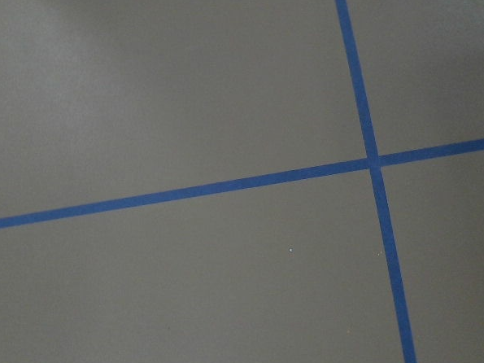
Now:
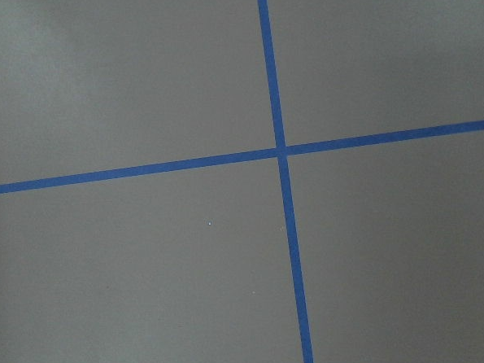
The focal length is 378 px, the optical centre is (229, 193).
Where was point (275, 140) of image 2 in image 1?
[365, 150]
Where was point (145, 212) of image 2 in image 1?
[212, 239]
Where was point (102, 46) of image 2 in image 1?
[155, 50]
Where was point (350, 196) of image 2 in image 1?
[461, 212]
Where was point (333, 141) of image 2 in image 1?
[435, 147]
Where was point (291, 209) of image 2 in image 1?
[390, 230]
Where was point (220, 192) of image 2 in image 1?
[302, 213]
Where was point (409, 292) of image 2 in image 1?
out of view
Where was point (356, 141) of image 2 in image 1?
[464, 146]
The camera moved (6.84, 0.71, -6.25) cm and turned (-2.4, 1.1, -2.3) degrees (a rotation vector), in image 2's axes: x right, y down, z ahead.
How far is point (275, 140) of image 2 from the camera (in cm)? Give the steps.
Match in image 1: (365, 150)
Lens distortion: small
Without the rotation = (365, 150) rotated by (2.4, -1.1, 2.3) degrees = (359, 140)
Disparity in x = 359 − 275 = 84 px
Pixels from centre = 359 − 229 = 130 px
Depth = (focal length × move right − pixels from centre × move ahead) ÷ disparity = (378 × 6.84 − 130 × (-6.25)) ÷ 84 = (2585.52 − (-812.5)) ÷ 84 = 3398.02 ÷ 84 = 40.5 cm
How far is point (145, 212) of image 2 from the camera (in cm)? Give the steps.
Match in image 1: (212, 239)
Lens distortion: small
Without the rotation = (212, 239) rotated by (2.4, -1.1, 2.3) degrees = (203, 222)
Disparity in x = 203 − 145 = 58 px
Pixels from centre = 203 − 229 = -26 px
Depth = (focal length × move right − pixels from centre × move ahead) ÷ disparity = (378 × 6.84 − (-26) × (-6.25)) ÷ 58 = (2585.52 − 162.5) ÷ 58 = 2423.02 ÷ 58 = 41.8 cm
